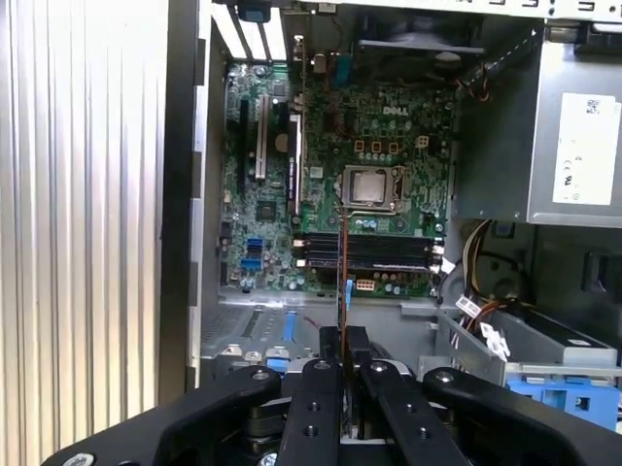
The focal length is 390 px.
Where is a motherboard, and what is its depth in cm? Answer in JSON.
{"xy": [318, 149], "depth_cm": 41.6}
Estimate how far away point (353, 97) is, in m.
0.412
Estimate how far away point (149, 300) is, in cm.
43.7
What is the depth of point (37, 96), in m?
0.417
